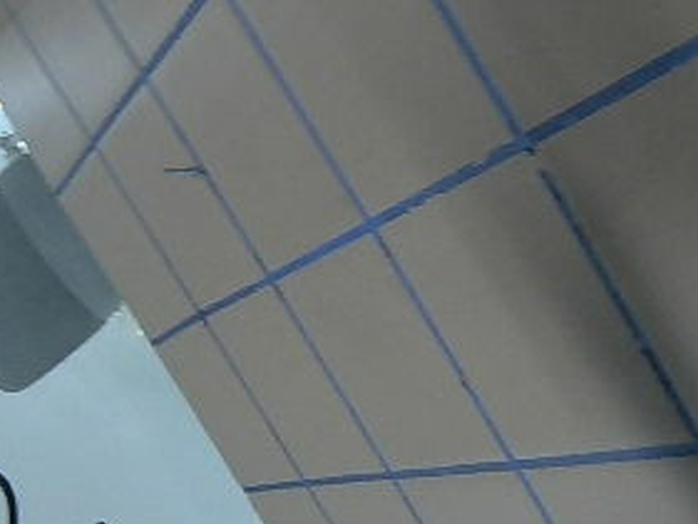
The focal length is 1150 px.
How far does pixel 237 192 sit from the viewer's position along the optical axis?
1.120m

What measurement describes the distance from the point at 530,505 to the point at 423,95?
38.1cm

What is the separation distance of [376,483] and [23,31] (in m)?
0.660

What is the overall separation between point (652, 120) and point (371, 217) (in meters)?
0.339

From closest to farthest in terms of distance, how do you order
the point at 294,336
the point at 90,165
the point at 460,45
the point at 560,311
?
the point at 460,45
the point at 560,311
the point at 294,336
the point at 90,165

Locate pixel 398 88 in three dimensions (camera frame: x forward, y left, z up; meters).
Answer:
(0.829, -0.036, 0.125)

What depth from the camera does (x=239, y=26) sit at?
95.8 cm

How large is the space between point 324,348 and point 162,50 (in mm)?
325

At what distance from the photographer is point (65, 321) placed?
2.263 meters

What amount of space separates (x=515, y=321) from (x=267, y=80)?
0.296m

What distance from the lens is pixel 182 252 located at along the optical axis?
4.288 ft

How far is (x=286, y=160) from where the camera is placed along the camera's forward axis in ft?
3.321

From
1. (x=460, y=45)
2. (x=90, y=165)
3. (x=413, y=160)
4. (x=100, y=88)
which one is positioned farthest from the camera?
(x=90, y=165)

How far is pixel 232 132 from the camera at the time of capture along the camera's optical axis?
1069 millimetres

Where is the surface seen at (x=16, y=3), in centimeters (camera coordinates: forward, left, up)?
(133.6, 37.7, 29.4)

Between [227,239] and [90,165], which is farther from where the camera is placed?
[90,165]

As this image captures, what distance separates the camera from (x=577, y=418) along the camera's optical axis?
33.55 inches

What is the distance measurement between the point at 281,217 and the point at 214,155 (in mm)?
100

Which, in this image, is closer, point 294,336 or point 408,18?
point 408,18

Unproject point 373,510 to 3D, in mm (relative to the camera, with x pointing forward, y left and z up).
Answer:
(1253, -27, -271)

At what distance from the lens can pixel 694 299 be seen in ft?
2.270

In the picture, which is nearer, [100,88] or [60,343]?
[100,88]

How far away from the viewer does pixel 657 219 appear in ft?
2.244
